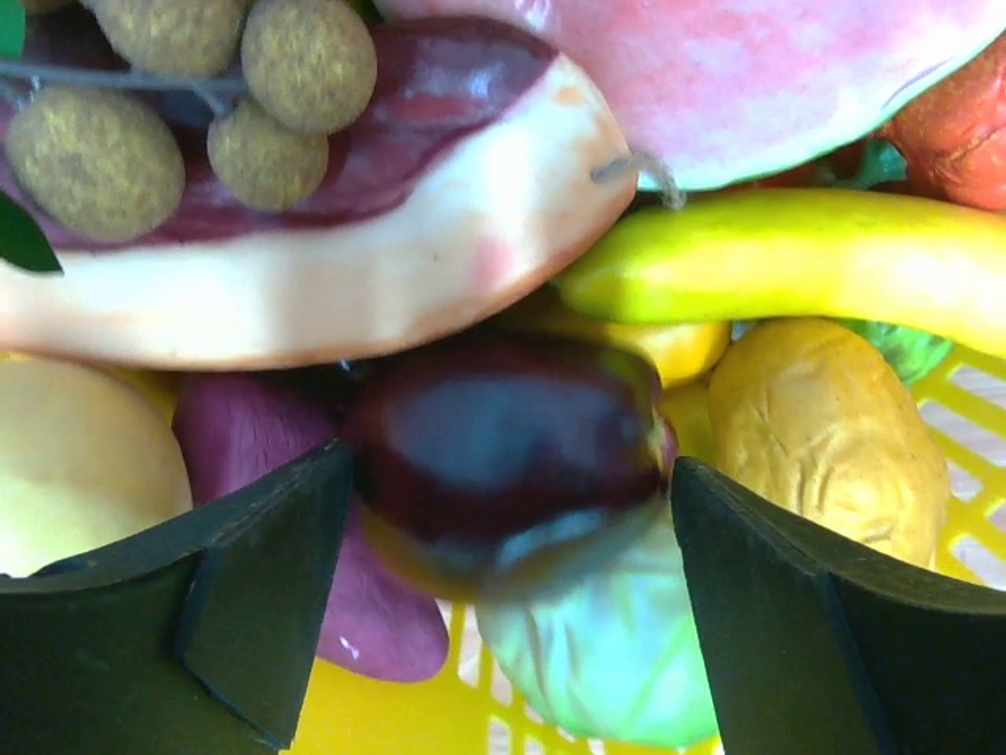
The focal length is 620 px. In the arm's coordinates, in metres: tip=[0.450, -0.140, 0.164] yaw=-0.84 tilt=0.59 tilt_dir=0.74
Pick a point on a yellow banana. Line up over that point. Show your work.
Yellow banana: at (786, 252)
Going straight down, the gripper lands at: (509, 459)
Error right in the picture ≈ 0.070 m
Error up in the picture ≈ 0.049 m
Picture right, in the arm's axes = (cos(yaw), sin(yaw)) = (cos(-0.84), sin(-0.84)) = (0.667, -0.745)
Picture up, in the arm's axes = (-sin(yaw), cos(yaw)) = (0.745, 0.667)
Move = error right · picture right + error up · picture up = 0.070 · (0.667, -0.745) + 0.049 · (0.745, 0.667) = (0.083, -0.019) m
Target = tip + move = (0.450, -0.140) + (0.083, -0.019) = (0.533, -0.159) m
Distance to move = √(0.083² + (-0.019)²) = 0.085 m
Lined up before the move (within 0.02 m)? 0.085 ≥ 0.02, so no
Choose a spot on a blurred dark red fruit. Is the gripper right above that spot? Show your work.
Blurred dark red fruit: at (503, 449)
Going straight down, the gripper lands at: (509, 459)
Error right in the picture ≈ -0.001 m
Error up in the picture ≈ 0.010 m
Picture right, in the arm's axes = (cos(yaw), sin(yaw)) = (cos(-0.84), sin(-0.84)) = (0.667, -0.745)
Picture up, in the arm's axes = (-sin(yaw), cos(yaw)) = (0.745, 0.667)
Move = error right · picture right + error up · picture up = -0.001 · (0.667, -0.745) + 0.010 · (0.745, 0.667) = (0.007, 0.007) m
Target = tip + move = (0.450, -0.140) + (0.007, 0.007) = (0.457, -0.133) m
Distance to move = √(0.007² + 0.007²) = 0.010 m
Lined up (within 0.02 m)? 0.010 < 0.02, so yes
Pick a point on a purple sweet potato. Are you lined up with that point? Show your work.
Purple sweet potato: at (252, 456)
Going straight down, the gripper lands at: (509, 459)
Error right in the picture ≈ -0.062 m
Error up in the picture ≈ 0.000 m
Picture right, in the arm's axes = (cos(yaw), sin(yaw)) = (cos(-0.84), sin(-0.84)) = (0.667, -0.745)
Picture up, in the arm's axes = (-sin(yaw), cos(yaw)) = (0.745, 0.667)
Move = error right · picture right + error up · picture up = -0.062 · (0.667, -0.745) + 0.000 · (0.745, 0.667) = (-0.041, 0.046) m
Target = tip + move = (0.450, -0.140) + (-0.041, 0.046) = (0.409, -0.094) m
Distance to move = √((-0.041)² + 0.046²) = 0.062 m
Lined up (within 0.02 m)? 0.062 ≥ 0.02, so no
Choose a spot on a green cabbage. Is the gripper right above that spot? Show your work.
Green cabbage: at (613, 661)
Going straight down, the gripper lands at: (509, 459)
Error right in the picture ≈ 0.030 m
Error up in the picture ≈ -0.063 m
Picture right, in the arm's axes = (cos(yaw), sin(yaw)) = (cos(-0.84), sin(-0.84)) = (0.667, -0.745)
Picture up, in the arm's axes = (-sin(yaw), cos(yaw)) = (0.745, 0.667)
Move = error right · picture right + error up · picture up = 0.030 · (0.667, -0.745) + (-0.063) · (0.745, 0.667) = (-0.027, -0.064) m
Target = tip + move = (0.450, -0.140) + (-0.027, -0.064) = (0.423, -0.204) m
Distance to move = √((-0.027)² + (-0.064)²) = 0.069 m
Lined up (within 0.02 m)? 0.069 ≥ 0.02, so no
